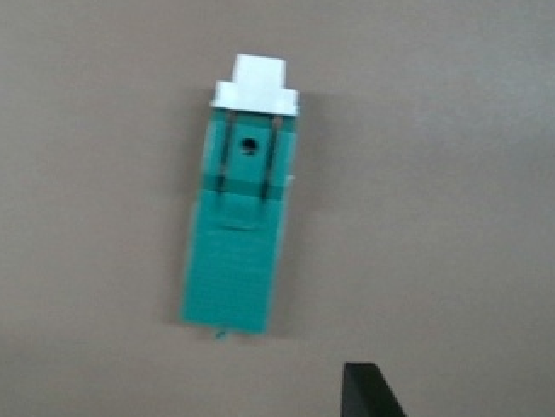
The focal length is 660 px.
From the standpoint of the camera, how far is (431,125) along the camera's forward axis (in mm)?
372

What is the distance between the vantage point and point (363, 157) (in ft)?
1.212

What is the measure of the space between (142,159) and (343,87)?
0.118m

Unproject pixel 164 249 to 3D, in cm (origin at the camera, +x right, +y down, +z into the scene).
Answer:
(-6.3, 2.2, 36.2)

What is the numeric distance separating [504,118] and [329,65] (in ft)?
0.324

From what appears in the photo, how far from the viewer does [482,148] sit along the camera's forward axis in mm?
374

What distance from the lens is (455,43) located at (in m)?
0.373

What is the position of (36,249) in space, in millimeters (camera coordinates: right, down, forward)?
(-134, 23, 357)

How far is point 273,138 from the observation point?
322 millimetres

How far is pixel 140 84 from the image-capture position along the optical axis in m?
0.361

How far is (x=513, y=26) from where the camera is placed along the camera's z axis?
14.75 inches

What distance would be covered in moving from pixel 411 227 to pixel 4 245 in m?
0.224

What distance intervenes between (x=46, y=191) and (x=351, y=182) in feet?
0.554

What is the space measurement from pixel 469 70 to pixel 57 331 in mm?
268

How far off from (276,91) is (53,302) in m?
0.169

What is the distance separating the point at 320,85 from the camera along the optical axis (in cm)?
36.8

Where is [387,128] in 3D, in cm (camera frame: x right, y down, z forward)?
(5.9, -4.4, 37.0)

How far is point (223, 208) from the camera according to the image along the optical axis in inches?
13.01
